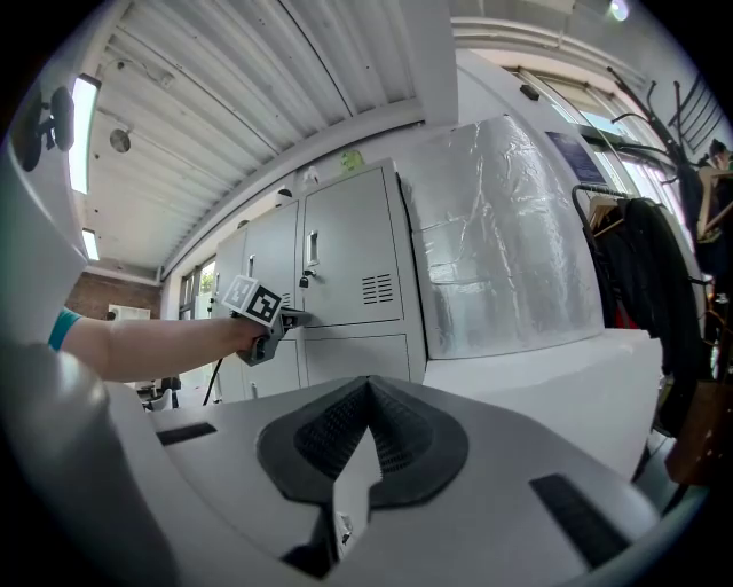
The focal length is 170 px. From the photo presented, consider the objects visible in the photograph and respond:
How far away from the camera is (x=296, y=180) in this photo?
4.047ft

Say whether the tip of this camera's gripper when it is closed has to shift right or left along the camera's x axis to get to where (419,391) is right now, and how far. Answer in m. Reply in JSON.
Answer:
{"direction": "right", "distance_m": 0.036}

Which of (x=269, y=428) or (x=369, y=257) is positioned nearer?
(x=269, y=428)

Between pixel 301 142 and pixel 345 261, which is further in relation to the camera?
pixel 301 142

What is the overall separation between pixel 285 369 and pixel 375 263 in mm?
382

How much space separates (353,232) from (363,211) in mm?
62

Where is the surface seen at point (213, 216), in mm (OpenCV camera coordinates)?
(-1793, -898, 1517)

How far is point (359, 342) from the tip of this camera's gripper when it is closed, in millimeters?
277

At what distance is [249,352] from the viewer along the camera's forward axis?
0.30m

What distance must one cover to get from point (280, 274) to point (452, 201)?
54.0 cm

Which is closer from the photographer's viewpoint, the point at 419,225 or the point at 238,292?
the point at 238,292

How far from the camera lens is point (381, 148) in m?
0.98

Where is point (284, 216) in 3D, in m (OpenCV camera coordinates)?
(-0.285, -0.265, 0.531)

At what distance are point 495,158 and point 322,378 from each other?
2.449 ft

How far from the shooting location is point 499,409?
5.7 centimetres

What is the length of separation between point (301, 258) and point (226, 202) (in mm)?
1875

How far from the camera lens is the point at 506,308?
0.32 meters

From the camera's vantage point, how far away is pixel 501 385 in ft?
0.61

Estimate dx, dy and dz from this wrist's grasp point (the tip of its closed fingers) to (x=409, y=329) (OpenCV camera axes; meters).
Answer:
(0.092, 0.021, 0.237)

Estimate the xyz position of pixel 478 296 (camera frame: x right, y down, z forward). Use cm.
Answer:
(25.2, 0.7, 35.6)

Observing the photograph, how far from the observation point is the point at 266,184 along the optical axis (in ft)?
4.25

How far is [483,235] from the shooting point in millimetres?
358

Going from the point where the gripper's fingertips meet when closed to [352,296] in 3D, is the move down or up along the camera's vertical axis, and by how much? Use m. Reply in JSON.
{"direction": "up", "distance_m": 0.046}

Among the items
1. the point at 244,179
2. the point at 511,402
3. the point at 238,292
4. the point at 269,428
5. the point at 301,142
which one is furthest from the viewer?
the point at 244,179

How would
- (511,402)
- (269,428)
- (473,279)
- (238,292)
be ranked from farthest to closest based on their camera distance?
(473,279)
(238,292)
(511,402)
(269,428)

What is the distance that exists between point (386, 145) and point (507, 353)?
1.35 meters

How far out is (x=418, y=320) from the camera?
342 millimetres
